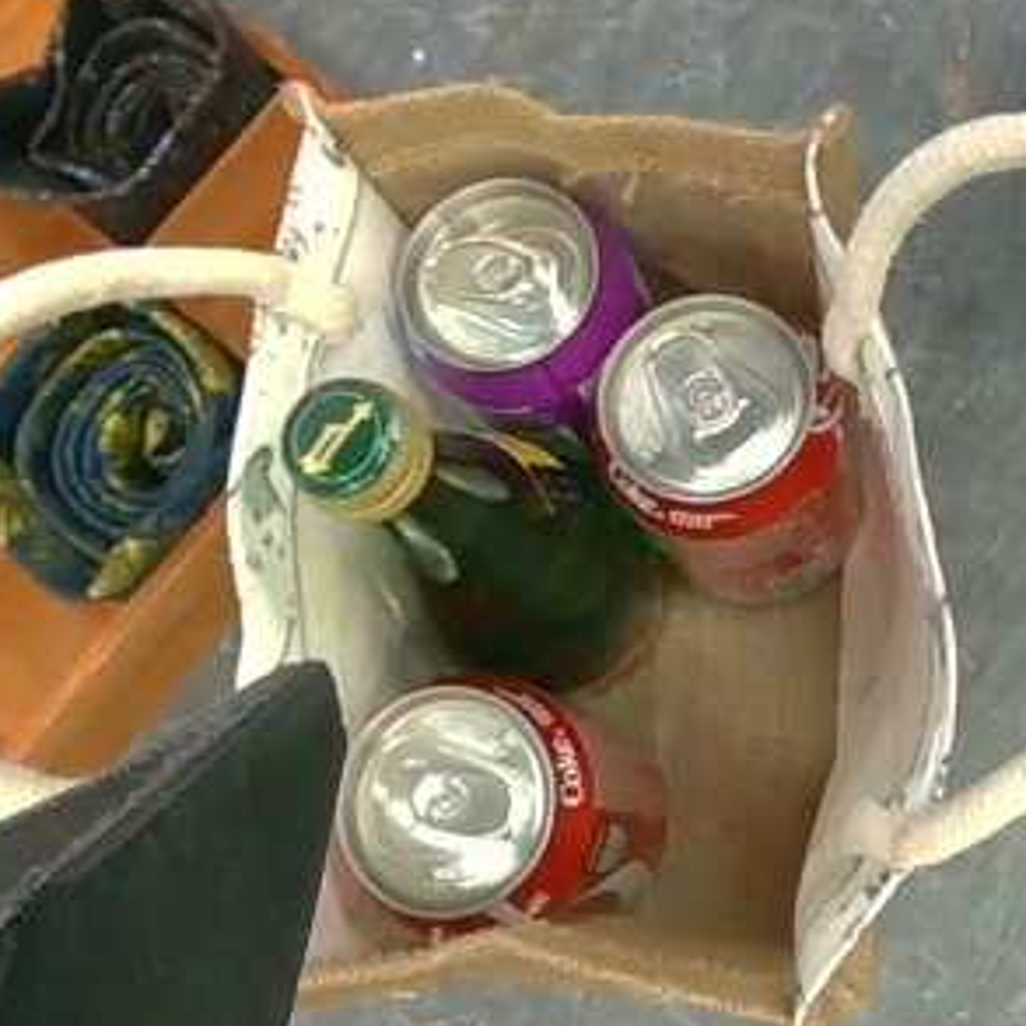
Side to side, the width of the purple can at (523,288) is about 2.4 inches.
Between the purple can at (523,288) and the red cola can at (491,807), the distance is 5.1 inches.
